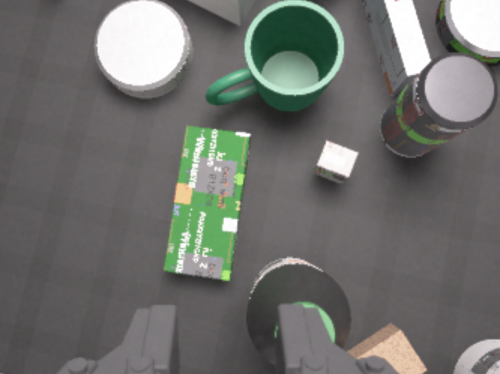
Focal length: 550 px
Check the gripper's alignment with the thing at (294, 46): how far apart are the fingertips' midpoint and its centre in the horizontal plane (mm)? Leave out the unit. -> 178
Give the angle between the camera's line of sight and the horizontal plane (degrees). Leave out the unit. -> 84
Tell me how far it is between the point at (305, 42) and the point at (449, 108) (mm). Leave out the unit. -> 164
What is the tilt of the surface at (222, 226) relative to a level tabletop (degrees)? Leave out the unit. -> 0
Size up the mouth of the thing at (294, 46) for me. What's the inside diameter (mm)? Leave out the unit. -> 68
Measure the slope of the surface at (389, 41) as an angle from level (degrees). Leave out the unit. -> 89
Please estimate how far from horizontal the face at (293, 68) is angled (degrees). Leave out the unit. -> 0
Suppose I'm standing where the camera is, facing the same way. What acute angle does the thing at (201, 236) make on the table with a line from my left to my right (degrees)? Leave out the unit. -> 82
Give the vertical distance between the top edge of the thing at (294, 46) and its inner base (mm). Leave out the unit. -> 84
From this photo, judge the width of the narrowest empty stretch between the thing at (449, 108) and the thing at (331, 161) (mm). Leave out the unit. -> 35
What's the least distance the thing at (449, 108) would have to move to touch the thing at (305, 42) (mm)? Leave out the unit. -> 52
